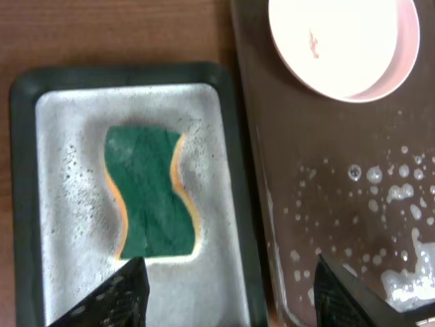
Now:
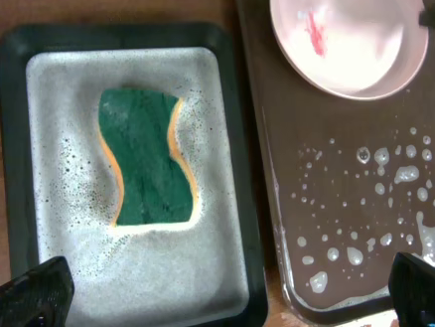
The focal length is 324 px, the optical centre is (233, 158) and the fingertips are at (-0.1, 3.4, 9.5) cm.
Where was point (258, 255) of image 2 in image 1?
[260, 288]
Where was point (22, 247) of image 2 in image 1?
[27, 281]
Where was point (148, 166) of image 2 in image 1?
[151, 200]
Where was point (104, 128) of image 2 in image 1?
[110, 164]
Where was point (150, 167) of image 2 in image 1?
[153, 201]
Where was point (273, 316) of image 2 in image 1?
out of view
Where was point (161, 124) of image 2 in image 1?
[164, 160]
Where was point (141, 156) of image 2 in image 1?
[145, 191]
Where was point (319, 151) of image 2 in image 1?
[312, 170]
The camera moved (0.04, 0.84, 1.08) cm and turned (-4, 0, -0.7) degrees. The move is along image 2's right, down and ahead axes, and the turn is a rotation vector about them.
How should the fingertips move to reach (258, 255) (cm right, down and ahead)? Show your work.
Same point in image 1: (260, 288)
Lens distortion: small
Without the rotation = (260, 288) rotated by (4, 0, 0.7) degrees = (258, 263)
Shift in y = 263 − 255 = 8 px, too small to triangulate
Depth ≈ 30.0 cm
Right of the camera = (x − centre x) × depth / focal length = (258 − 233) × 30.0 / 324 = 2.3 cm
Down from the camera = (y − centre y) × depth / focal length = (255 − 158) × 30.0 / 324 = 9.0 cm
From the fingertips = (right, down, depth) − fingertips = (2.3, 9.0, 30.0) − (-0.1, 3.4, 9.5) = (2.4, 5.6, 20.5) cm
If I closed now, would that point be between the fingertips? no
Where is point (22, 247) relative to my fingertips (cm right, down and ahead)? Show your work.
Same point in image 1: (27, 281)
Lens distortion: small
Without the rotation = (27, 281) rotated by (4, 0, 0.7) degrees = (30, 253)
Shift in x = 30 − 22 = 8 px, too small to triangulate
Depth ≈ 25.9 cm
Right of the camera ≈ -17.1 cm
Down from the camera ≈ 7.2 cm
From the fingertips = (right, down, depth) − fingertips = (-17.1, 7.2, 25.9) − (-0.1, 3.4, 9.5) = (-17.0, 3.8, 16.4) cm
If I closed now, would that point be between the fingertips? no
